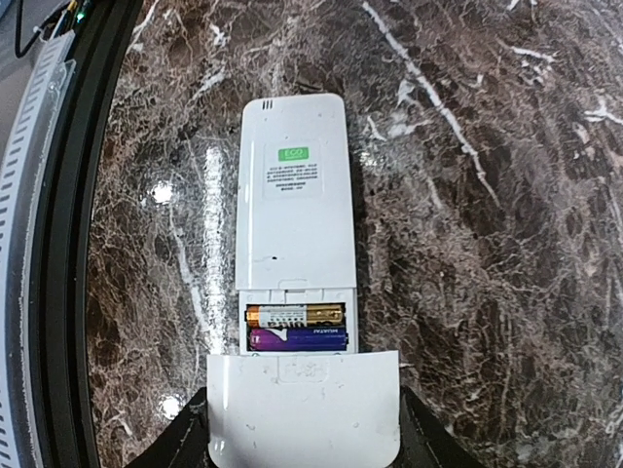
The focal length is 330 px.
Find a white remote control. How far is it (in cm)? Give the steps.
Position in the image: (292, 205)
Opposite edges: (237, 227), (352, 223)
Apparent span = sqrt((352 - 237)^2 + (227 - 223)^2) = 115 px
Actual span: about 5.3 cm
Depth = focal length * actual span / apparent span = 330 * 5.3 / 115 = 15.2 cm
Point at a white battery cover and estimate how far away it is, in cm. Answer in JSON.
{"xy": [304, 409], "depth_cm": 8.1}
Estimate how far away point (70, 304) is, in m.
0.171
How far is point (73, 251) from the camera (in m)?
0.180
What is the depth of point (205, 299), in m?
0.164
